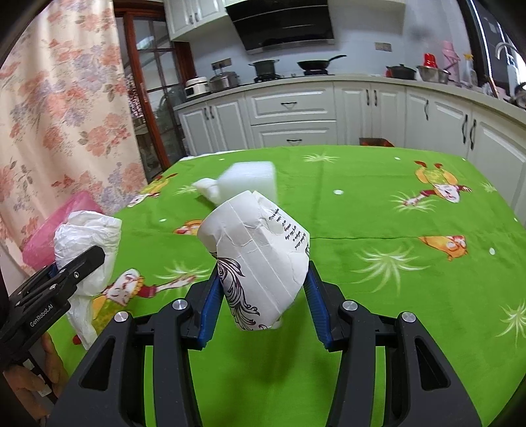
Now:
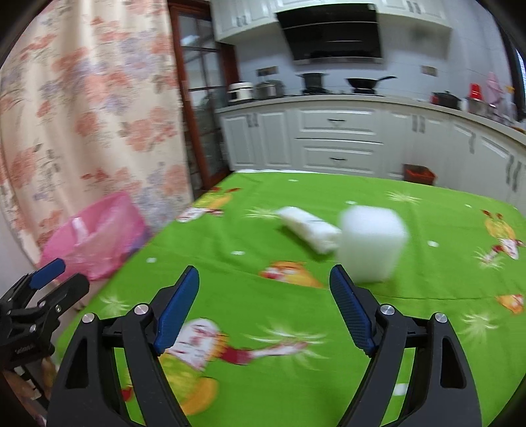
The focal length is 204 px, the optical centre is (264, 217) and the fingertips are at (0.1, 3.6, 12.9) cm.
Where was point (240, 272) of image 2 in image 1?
[160, 233]
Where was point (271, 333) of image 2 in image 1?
[173, 272]
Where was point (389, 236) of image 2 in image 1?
[254, 179]
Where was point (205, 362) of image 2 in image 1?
[127, 299]
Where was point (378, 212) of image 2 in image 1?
[255, 164]
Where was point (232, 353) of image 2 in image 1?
[146, 290]
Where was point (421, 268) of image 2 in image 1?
[316, 213]
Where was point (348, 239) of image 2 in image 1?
[221, 188]
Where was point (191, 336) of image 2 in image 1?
[123, 282]
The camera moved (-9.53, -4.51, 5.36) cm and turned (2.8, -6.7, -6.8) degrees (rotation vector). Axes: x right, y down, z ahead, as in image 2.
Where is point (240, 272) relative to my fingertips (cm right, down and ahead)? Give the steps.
In image 1: (160, 233)
Lens distortion: too large to triangulate
Depth by eye ≈ 23.8 cm
Right of the camera ≈ -2.9 cm
Down from the camera ≈ 6.7 cm
Offset = (right, down, depth) - fingertips = (-2.9, 6.7, 23.8) - (0.1, 3.6, 12.9) = (-3.0, 3.1, 10.9) cm
If I closed now, would that point be between the fingertips? no
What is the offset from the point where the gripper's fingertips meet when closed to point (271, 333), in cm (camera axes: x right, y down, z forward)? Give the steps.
In image 1: (173, 272)
Lens distortion: too large to triangulate
Depth by eye ≈ 16.6 cm
Right of the camera ≈ 0.7 cm
Down from the camera ≈ 10.7 cm
Offset = (right, down, depth) - fingertips = (0.7, 10.7, 16.6) - (0.1, 3.6, 12.9) = (0.6, 7.1, 3.7) cm
If I closed now, would that point be between the fingertips? no
